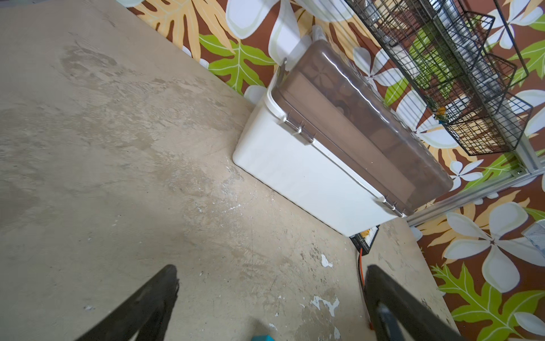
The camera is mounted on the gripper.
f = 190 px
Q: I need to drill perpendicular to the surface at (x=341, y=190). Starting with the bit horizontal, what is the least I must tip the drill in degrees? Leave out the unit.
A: 5
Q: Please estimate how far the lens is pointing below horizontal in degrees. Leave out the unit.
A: 36
